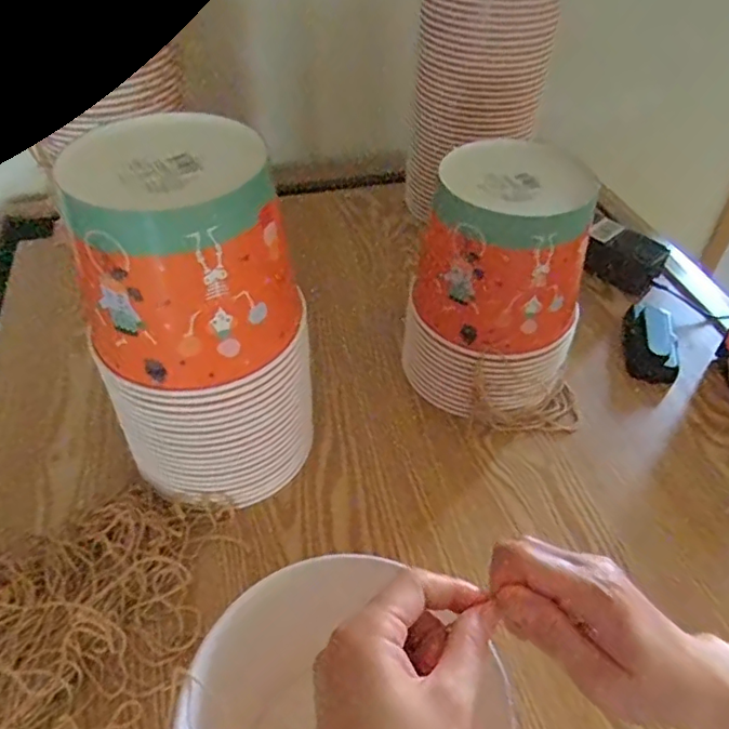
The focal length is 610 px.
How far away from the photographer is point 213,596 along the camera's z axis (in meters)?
0.47

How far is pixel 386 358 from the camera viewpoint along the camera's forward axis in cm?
66.0

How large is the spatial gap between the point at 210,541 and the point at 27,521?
153 mm

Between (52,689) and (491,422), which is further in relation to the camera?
(491,422)

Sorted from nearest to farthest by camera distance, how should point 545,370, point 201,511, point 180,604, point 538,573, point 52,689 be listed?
point 538,573
point 52,689
point 180,604
point 201,511
point 545,370

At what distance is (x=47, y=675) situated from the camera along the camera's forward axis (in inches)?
16.07

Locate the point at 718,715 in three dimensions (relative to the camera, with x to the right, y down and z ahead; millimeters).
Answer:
(168, 166, 289)

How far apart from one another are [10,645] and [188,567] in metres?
0.12

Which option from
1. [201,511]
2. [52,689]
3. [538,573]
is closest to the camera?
[538,573]

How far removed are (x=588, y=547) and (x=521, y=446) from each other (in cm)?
10.9

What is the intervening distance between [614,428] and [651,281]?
0.746ft

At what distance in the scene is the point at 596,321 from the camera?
69.7 centimetres

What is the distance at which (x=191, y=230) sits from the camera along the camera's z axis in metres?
0.35

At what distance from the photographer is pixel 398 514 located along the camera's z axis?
52.8 centimetres

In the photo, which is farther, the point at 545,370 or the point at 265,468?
the point at 545,370

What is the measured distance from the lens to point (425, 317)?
56.8cm

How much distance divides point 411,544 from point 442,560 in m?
0.03

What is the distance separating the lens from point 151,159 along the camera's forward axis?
40.1 centimetres

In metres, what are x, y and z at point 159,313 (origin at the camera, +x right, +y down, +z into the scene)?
(-0.128, -0.032, 0.381)

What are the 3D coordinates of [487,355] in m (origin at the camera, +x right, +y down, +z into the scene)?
(0.108, -0.008, 0.537)

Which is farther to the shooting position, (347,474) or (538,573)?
(347,474)

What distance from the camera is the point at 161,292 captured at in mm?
371

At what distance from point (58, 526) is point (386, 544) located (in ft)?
0.88
